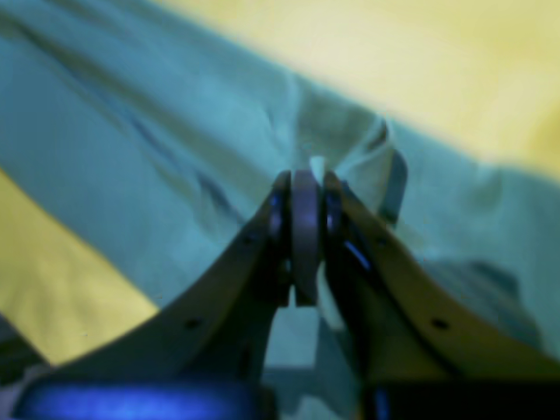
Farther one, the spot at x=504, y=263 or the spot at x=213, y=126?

spot at x=213, y=126

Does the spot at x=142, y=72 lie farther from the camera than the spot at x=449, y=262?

Yes.

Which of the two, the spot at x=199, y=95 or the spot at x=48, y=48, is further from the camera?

spot at x=48, y=48

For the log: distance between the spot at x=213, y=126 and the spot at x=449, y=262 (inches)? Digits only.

6.2

